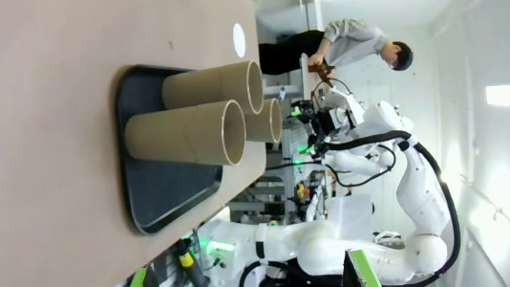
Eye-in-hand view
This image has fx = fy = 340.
[INFO] the cup located at (x=206, y=133) width across: 2.8 inches
[INFO] the cup located at (x=206, y=133) measured length: 6.8 inches
